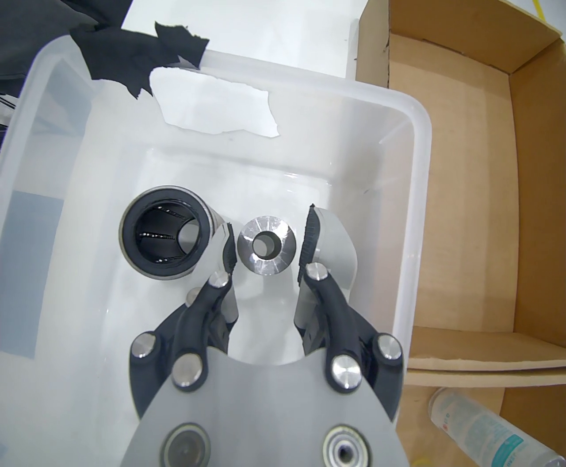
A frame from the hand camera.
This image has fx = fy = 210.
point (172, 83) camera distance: 0.11 meters.
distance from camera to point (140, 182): 0.18 meters.
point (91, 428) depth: 0.16 meters.
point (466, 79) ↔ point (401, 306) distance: 0.29 meters.
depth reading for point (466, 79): 0.22 meters.
